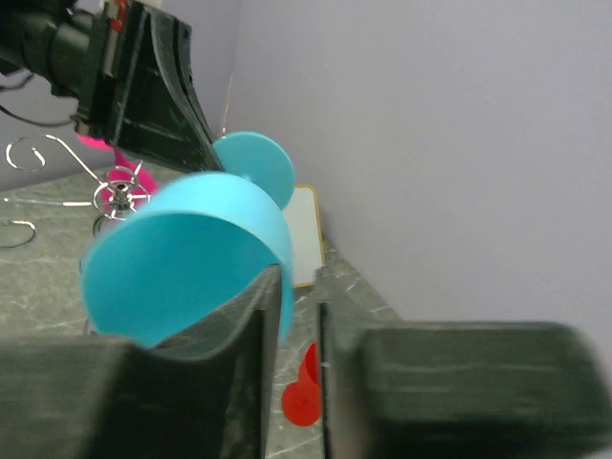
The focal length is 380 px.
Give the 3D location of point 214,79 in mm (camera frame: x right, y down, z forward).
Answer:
(-244, -363, 926)

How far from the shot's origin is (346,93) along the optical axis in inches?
28.48

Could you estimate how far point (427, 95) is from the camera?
2.001ft

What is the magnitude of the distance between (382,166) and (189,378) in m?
0.71

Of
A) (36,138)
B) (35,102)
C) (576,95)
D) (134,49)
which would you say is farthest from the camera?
(36,138)

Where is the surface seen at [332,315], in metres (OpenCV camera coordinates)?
(0.005, 0.022, 0.092)

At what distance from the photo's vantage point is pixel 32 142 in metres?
0.73

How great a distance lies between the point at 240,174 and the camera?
0.29 meters

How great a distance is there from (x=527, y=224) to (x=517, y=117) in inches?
6.29

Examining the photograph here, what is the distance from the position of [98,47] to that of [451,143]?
0.52 m

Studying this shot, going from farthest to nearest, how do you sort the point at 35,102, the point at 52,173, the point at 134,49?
the point at 52,173, the point at 35,102, the point at 134,49

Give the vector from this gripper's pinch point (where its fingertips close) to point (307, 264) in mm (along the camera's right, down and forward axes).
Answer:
(-9, 62, 637)

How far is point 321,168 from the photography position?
2.780 feet

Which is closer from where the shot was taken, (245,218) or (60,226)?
(245,218)

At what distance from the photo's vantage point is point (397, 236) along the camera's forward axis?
29.96 inches

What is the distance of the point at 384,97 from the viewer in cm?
66.7

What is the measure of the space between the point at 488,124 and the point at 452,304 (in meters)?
0.34

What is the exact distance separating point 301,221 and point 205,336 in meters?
0.71

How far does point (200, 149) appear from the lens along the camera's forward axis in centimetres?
28.0

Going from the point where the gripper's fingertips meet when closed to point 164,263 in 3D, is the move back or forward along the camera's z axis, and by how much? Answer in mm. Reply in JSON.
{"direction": "forward", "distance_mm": 30}

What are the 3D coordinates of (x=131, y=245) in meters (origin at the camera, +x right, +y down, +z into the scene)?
(-0.079, 0.008, 0.162)

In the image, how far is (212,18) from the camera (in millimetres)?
804

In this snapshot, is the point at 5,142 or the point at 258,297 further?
the point at 5,142

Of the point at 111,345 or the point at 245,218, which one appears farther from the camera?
the point at 245,218

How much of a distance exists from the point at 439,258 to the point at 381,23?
42.7 cm

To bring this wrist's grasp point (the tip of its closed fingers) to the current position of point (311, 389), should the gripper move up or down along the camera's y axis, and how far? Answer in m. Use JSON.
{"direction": "down", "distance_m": 0.211}

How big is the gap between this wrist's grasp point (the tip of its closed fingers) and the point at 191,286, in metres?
0.07
